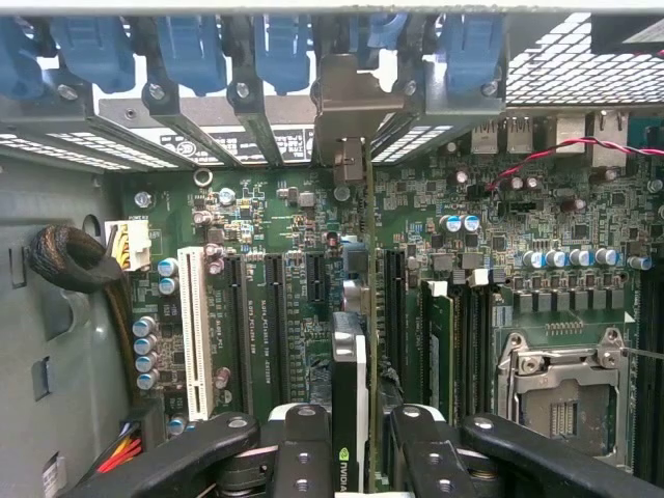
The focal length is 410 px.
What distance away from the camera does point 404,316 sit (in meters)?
0.21

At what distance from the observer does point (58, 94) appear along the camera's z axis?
9.4 centimetres

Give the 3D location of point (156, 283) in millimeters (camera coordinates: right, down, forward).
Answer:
(-88, 15, 205)

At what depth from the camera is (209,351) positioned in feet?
0.68

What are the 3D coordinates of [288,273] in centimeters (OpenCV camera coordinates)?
(-2.2, 1.0, 21.1)

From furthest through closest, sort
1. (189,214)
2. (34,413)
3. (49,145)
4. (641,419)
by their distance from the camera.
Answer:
1. (641,419)
2. (189,214)
3. (34,413)
4. (49,145)

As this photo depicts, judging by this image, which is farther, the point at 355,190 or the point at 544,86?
the point at 355,190

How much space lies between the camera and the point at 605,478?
77 mm

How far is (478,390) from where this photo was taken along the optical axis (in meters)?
0.22

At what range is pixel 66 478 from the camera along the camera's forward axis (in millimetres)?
161

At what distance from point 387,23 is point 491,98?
0.03 m

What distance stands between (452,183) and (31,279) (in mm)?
188

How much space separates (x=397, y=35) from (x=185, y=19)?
0.151 ft

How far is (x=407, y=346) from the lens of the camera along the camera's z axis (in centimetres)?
21.6

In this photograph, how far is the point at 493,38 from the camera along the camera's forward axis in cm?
8.6

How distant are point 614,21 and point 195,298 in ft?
0.60

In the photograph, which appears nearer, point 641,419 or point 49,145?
point 49,145
